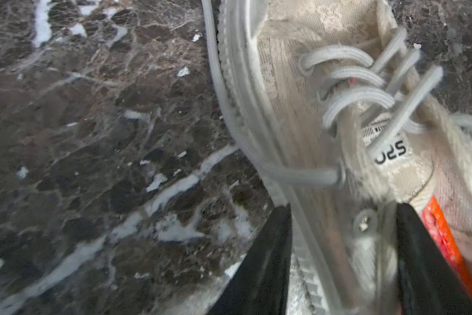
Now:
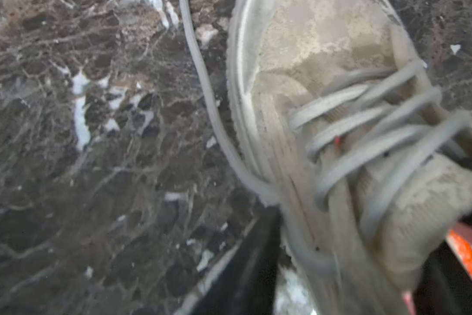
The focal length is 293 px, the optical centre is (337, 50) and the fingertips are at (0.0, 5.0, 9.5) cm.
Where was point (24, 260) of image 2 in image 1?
out of view
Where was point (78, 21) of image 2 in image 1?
out of view
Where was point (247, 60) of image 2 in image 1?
[256, 6]
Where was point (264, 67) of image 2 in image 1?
[273, 17]
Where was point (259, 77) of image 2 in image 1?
[268, 24]
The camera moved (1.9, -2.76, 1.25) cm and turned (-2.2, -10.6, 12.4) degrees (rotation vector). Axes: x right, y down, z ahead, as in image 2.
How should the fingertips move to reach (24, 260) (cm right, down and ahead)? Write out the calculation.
Same point in image 1: out of view, so can't triangulate
Depth ≈ 13.2 cm
Right of the camera ≈ -14.2 cm
Down from the camera ≈ 8.9 cm
From the fingertips = (right, down, depth) − fingertips = (-14.2, 8.9, 13.2) − (0.0, 5.0, 9.5) = (-14.2, 3.9, 3.7) cm
Between the fingers? no
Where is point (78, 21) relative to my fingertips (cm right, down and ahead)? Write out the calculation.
Same point in image 1: out of view, so can't triangulate
Depth ≈ 16.9 cm
Right of the camera ≈ -15.0 cm
Down from the camera ≈ -1.5 cm
From the fingertips = (right, down, depth) − fingertips = (-15.0, -1.5, 16.9) − (0.0, 5.0, 9.5) = (-15.0, -6.5, 7.4) cm
Between the fingers? no
